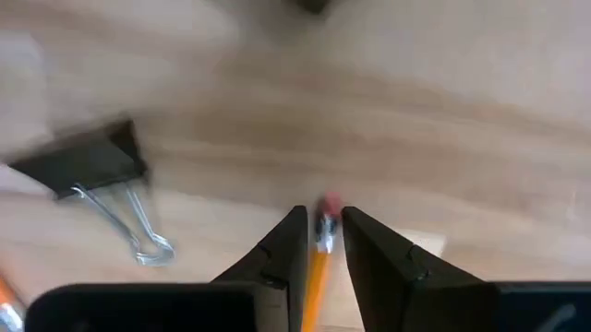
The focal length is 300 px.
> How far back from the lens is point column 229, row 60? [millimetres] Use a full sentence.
The estimated depth of point column 229, row 60 from the camera is 83 millimetres.
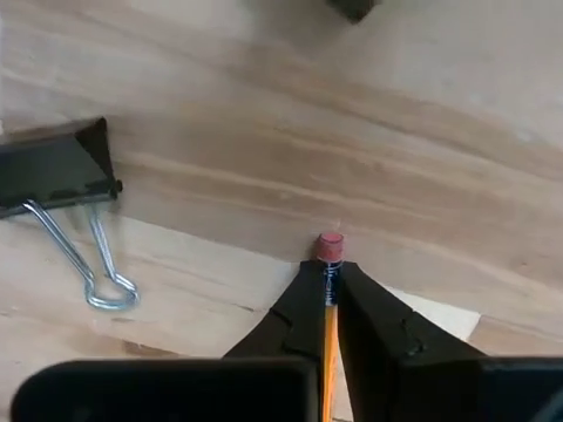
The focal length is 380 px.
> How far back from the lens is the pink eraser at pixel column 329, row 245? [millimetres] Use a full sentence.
The estimated depth of the pink eraser at pixel column 329, row 245 from the camera is 104 millimetres.
